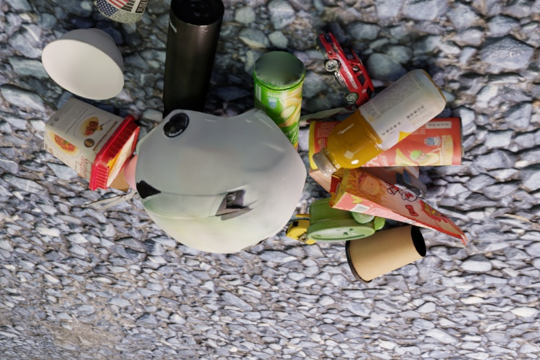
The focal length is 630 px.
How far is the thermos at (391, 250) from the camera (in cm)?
114.4
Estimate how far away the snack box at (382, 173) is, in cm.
101.3
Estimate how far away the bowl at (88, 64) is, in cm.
89.7
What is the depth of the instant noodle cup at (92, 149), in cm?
103.4
